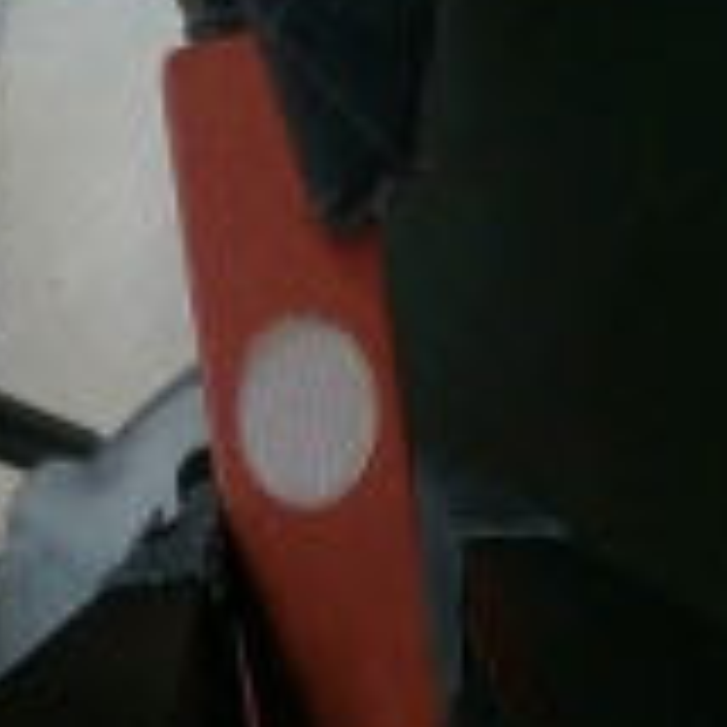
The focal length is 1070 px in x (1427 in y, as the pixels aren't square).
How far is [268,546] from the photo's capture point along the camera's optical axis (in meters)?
0.126

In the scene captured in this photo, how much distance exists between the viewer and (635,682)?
8.9cm

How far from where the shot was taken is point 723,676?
9.0cm

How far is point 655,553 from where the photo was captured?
0.299 m

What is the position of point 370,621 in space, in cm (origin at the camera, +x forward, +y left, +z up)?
(12.8, -0.1, -2.3)

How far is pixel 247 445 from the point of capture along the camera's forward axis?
0.411ft

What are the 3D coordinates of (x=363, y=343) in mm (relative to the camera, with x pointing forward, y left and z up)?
(126, 0, 2)

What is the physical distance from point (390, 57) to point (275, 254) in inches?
0.84

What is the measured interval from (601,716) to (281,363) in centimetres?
5.3

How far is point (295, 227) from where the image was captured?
124mm

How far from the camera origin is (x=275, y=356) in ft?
0.409

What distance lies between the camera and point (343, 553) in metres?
0.127

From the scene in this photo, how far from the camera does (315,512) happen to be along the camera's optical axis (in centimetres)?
12.7

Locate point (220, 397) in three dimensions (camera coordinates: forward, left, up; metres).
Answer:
(0.124, 0.017, -0.003)
